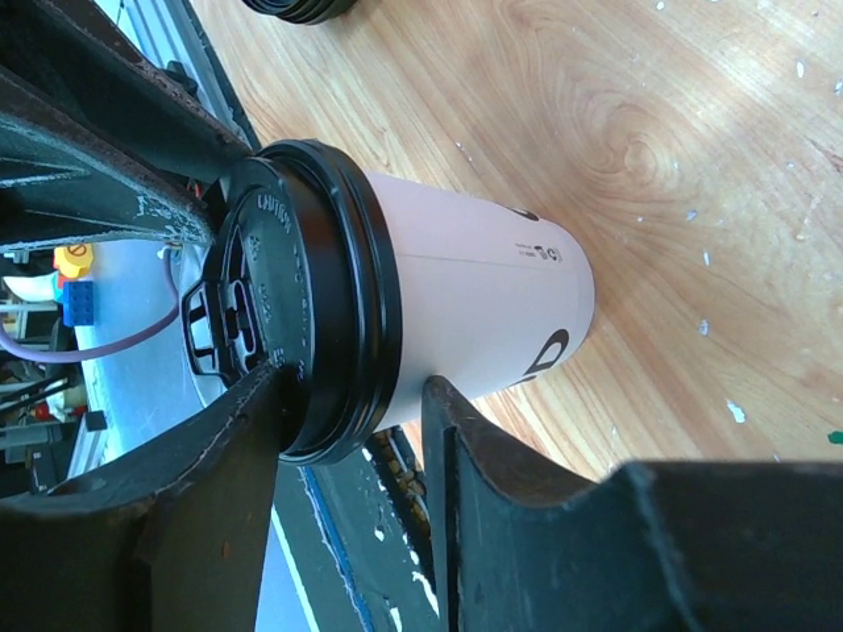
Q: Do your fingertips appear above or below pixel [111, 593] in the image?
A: Above.
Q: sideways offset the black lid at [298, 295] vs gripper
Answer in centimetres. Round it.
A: left by 1
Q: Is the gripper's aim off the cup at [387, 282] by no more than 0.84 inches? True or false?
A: False.
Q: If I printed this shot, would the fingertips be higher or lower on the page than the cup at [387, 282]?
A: Lower.
